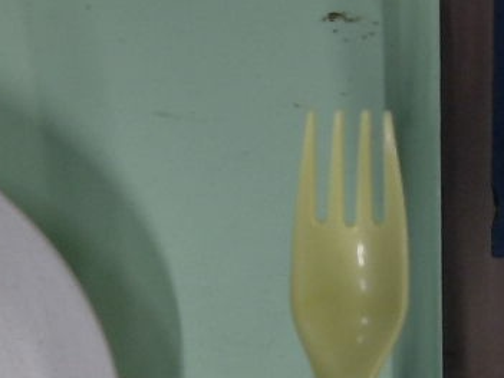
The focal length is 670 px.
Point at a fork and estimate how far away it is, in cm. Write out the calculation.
Pixel: (349, 265)
Opposite edges: (302, 342), (395, 342)
Size in the image = 395 - 302 = 93 px
True size ≈ 2.2 cm
Depth = focal length × true size / size in the image = 670 × 2.2 / 93 = 15.8 cm
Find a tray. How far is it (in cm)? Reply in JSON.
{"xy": [119, 52], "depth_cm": 20.7}
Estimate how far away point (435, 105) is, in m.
0.203
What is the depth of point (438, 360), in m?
0.222
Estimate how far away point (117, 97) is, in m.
0.209
